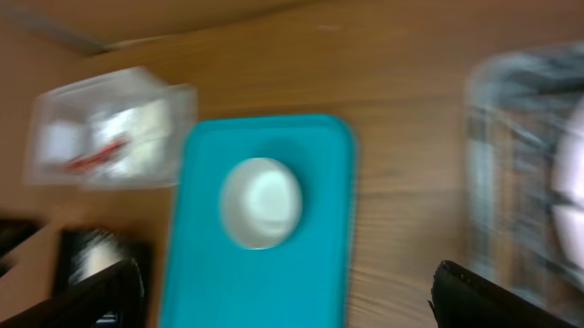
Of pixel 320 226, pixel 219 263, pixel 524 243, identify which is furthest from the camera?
pixel 219 263

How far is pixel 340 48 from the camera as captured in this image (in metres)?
0.43

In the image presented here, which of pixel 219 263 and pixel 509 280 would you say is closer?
pixel 509 280

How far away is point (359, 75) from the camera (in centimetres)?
41.4

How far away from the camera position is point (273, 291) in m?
0.42

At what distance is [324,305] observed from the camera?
1.269 feet

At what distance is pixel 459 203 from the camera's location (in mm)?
337

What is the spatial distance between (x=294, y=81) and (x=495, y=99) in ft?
0.86

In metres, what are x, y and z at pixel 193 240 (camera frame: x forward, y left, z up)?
(0.506, 0.163, -0.128)

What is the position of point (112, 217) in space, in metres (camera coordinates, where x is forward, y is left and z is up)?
(0.623, 0.371, -0.110)

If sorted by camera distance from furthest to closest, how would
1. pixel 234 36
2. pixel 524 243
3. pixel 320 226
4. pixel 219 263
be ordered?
pixel 234 36 > pixel 219 263 > pixel 320 226 > pixel 524 243

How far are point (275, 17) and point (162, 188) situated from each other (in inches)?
14.21

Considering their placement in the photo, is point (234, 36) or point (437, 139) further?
point (234, 36)

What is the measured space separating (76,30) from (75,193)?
380 mm

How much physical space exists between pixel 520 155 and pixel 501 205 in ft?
0.17

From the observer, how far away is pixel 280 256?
42.6cm

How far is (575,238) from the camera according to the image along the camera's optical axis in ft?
0.81

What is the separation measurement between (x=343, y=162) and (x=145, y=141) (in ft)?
1.25

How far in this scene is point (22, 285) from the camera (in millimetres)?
733

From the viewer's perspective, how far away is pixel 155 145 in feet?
1.83

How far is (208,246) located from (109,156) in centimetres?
29.1

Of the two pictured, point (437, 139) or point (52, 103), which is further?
point (52, 103)

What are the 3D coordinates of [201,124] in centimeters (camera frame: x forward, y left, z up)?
(52.8, 15.7, 6.8)
